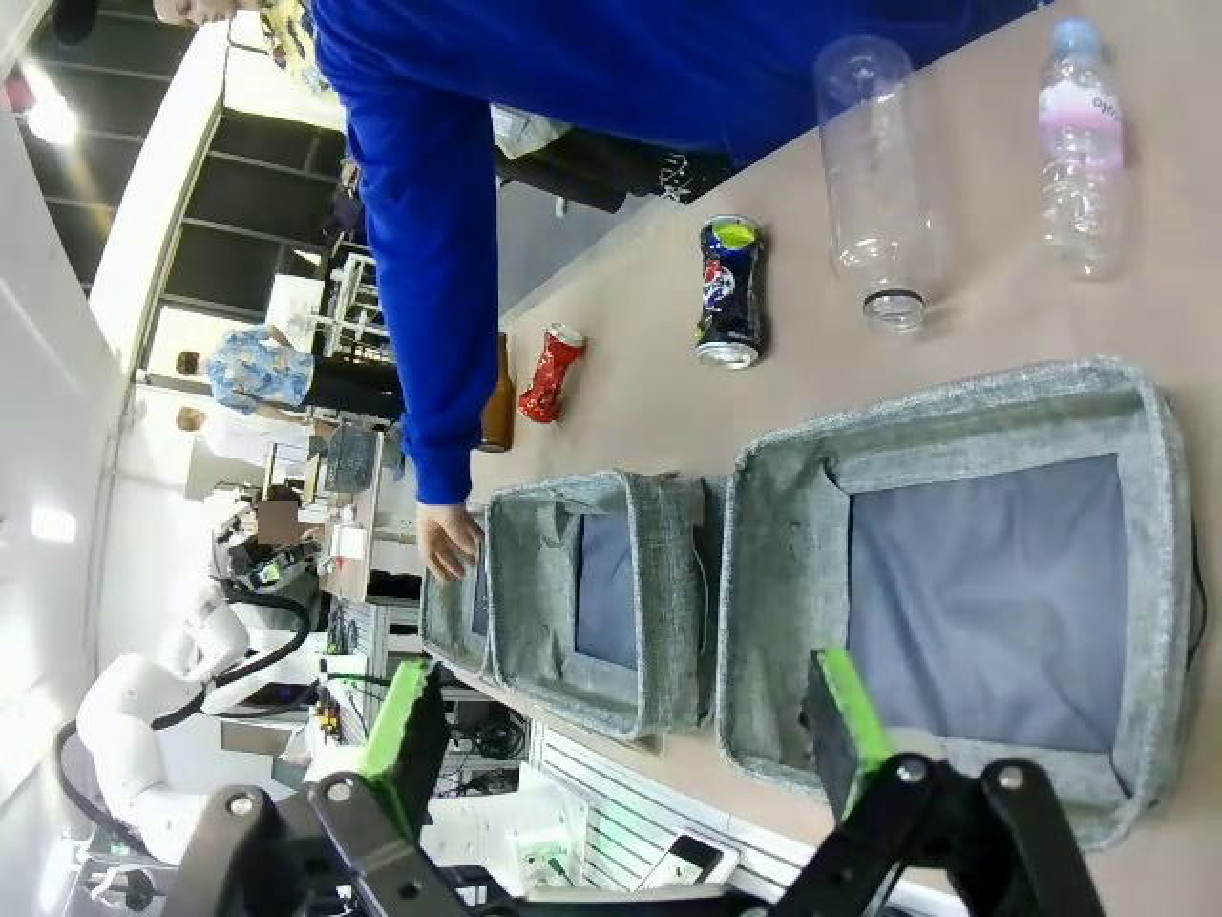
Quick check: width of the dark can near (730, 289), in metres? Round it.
My estimate is 0.05 m.
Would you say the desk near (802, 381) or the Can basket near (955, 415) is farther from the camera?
I'd go with the desk.
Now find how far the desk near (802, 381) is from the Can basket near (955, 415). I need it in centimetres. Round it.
Roughly 19 cm in a straight line.
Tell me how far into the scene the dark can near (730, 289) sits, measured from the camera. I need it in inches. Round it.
Approximately 22 in.
